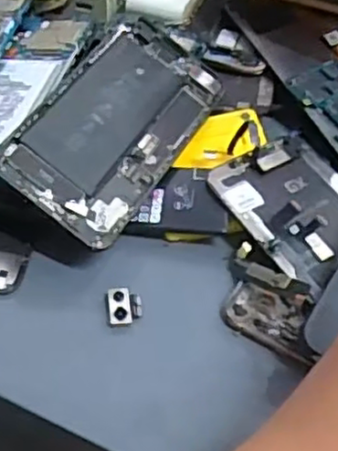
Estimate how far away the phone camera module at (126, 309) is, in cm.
34.0
